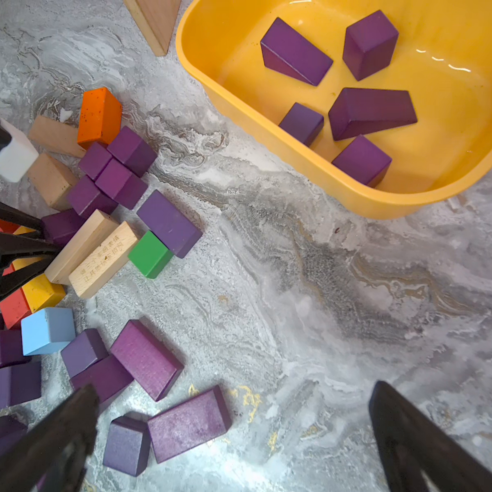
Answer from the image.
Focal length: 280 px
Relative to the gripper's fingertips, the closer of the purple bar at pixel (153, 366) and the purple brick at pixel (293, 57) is the purple bar.
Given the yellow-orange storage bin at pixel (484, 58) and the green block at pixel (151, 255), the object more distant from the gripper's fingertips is the yellow-orange storage bin.
